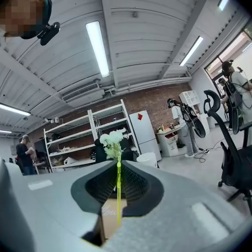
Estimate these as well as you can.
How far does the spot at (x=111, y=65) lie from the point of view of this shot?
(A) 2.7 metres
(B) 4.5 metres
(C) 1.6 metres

C

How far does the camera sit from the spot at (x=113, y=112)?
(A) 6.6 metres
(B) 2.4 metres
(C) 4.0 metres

B

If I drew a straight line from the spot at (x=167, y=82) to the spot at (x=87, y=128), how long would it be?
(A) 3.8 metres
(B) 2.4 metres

A

